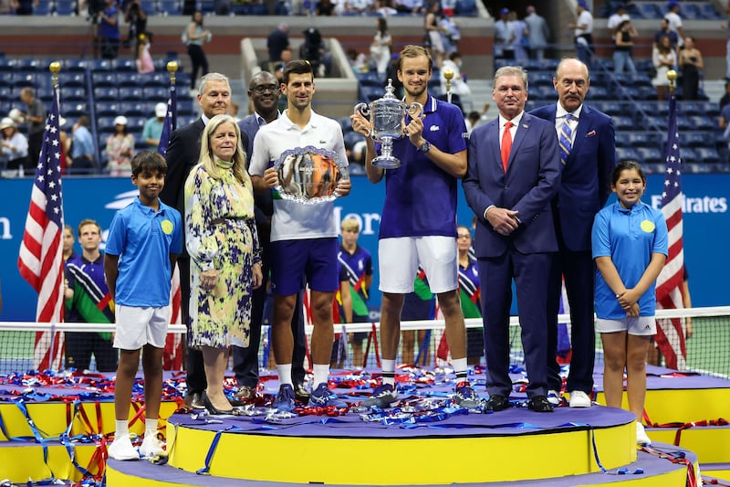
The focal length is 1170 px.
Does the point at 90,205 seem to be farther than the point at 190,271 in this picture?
Yes

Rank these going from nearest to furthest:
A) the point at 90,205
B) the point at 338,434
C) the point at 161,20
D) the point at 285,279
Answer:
1. the point at 338,434
2. the point at 285,279
3. the point at 90,205
4. the point at 161,20

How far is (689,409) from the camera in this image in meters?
9.88

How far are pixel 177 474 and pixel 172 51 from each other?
19.4m

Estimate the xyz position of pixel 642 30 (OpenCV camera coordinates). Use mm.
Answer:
(6791, -5196, 28594)

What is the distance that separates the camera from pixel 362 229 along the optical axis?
60.3 ft

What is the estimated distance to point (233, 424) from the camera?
7480 millimetres

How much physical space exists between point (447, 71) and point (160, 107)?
10001mm

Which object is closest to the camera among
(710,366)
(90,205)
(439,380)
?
(439,380)

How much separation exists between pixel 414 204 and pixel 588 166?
131 centimetres

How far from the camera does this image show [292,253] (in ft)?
26.8

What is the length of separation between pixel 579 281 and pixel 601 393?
1.48m

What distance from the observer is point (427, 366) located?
12109 millimetres

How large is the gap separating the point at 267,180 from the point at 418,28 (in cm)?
1977

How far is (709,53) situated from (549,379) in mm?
22651

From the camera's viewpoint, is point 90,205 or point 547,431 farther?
point 90,205

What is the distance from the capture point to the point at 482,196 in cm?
793

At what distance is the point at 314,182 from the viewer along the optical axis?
7.90 m

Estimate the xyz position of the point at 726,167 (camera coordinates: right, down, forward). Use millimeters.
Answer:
(6837, -1431, 22109)

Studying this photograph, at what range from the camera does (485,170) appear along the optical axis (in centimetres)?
802

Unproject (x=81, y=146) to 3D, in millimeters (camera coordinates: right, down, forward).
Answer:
(-4700, -1604, 19406)

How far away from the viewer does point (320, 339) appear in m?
8.31

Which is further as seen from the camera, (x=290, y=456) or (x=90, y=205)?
(x=90, y=205)
